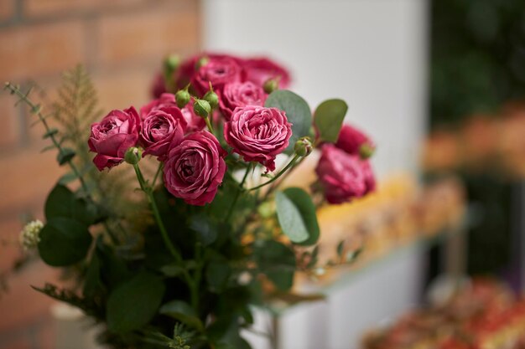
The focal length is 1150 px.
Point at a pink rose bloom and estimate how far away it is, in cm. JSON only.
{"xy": [195, 168], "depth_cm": 85.5}
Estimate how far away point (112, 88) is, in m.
1.382
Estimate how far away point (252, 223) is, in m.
1.033
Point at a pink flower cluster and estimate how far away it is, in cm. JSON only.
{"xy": [239, 132], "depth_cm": 85.7}
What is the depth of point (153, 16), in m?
1.427
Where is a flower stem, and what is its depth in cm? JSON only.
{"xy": [56, 144], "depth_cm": 95.6}
